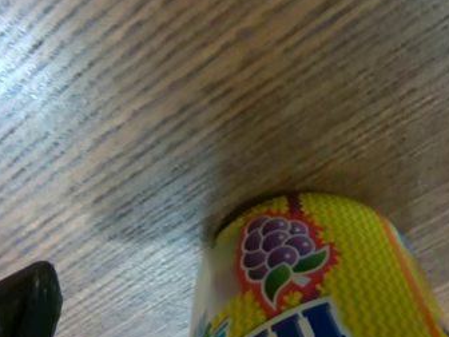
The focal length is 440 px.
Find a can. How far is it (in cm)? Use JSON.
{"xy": [316, 298], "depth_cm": 8.1}
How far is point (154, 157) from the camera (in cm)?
10.1
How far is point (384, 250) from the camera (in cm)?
9.5
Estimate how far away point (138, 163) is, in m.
0.102
